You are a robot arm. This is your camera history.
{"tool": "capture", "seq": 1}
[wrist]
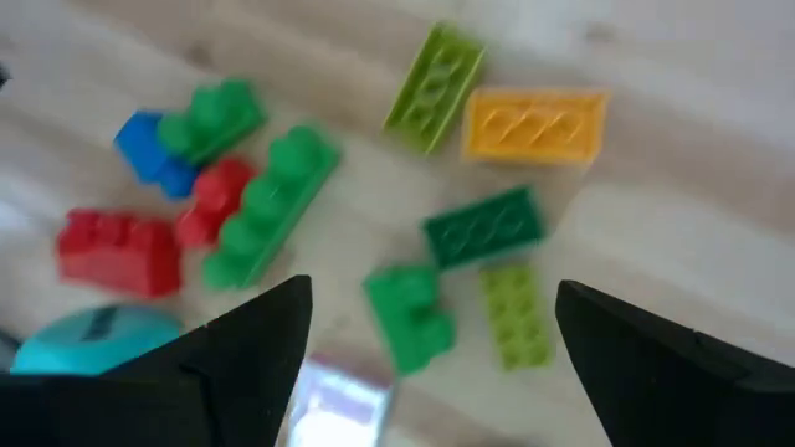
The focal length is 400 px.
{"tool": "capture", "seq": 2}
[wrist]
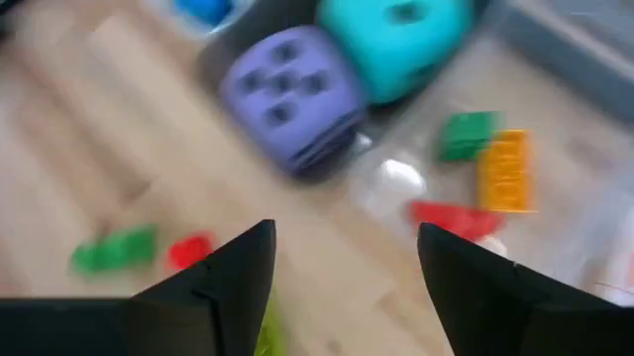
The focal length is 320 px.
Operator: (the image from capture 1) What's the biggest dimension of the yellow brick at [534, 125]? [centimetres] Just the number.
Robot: 6.7
